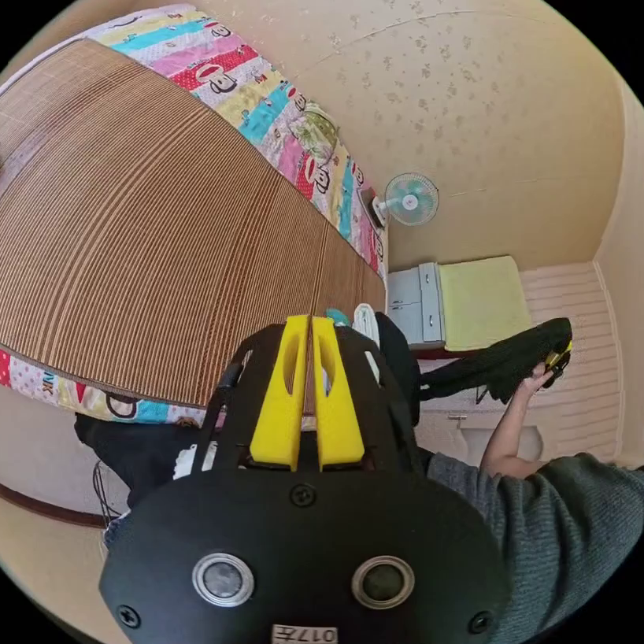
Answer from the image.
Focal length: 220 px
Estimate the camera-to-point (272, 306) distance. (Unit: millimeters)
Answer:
620 mm
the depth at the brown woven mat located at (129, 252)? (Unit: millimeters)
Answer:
323 mm
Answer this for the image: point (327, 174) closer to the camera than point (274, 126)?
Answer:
Nope
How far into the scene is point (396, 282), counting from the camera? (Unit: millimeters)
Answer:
2399 mm
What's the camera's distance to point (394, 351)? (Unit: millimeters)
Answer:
706 mm
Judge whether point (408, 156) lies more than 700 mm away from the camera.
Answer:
Yep
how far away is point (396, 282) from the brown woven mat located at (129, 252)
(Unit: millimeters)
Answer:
2428 mm
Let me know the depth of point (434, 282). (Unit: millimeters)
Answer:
2172 mm
